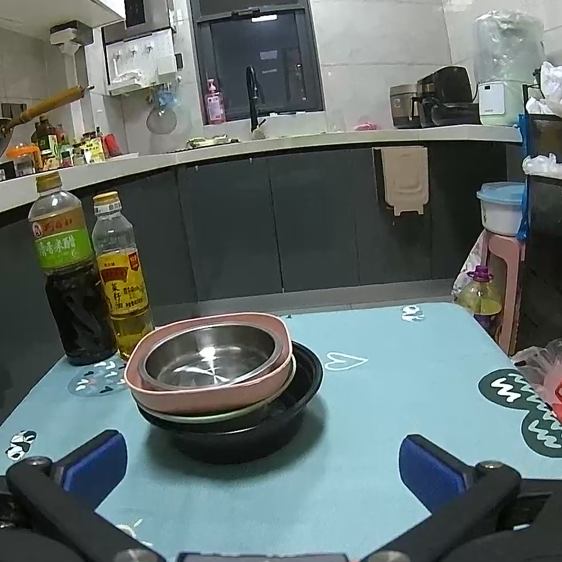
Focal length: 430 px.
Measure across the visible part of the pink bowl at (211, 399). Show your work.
Physical span ≈ 14.0 cm
Opposite edges: (124, 378), (291, 352)
Span in the image = √((291 - 124)² + (378 - 352)²) = 169 px
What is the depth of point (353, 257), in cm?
180.4
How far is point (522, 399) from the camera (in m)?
0.359
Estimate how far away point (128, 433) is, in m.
0.403
